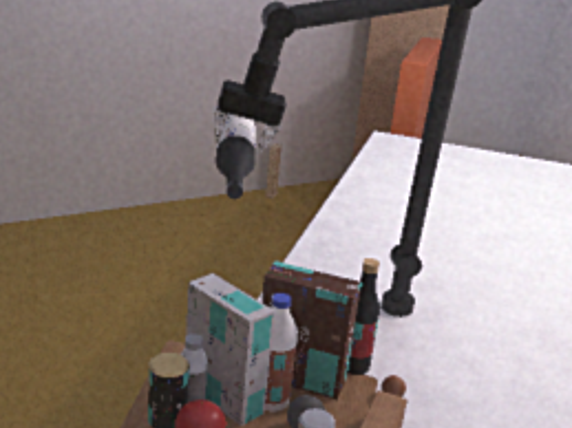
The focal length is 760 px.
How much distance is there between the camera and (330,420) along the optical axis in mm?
1116

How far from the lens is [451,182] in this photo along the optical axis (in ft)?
8.029

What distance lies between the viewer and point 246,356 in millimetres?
1223

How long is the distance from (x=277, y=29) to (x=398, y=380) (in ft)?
2.162

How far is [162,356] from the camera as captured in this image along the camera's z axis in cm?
123.7

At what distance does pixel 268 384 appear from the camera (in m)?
1.305

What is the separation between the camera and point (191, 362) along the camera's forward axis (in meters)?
1.263

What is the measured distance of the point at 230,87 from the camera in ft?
4.555

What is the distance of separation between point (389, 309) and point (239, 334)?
530 millimetres

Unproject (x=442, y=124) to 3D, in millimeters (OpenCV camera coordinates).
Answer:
(303, -173, 1498)

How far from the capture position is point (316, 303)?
131.0cm

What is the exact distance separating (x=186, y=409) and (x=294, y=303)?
0.870 feet

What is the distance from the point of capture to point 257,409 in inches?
51.08

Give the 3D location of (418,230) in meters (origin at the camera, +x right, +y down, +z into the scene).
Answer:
(0.274, 0.036, 1.590)

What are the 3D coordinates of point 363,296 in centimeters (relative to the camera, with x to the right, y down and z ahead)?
(14.0, 15.2, 139.1)
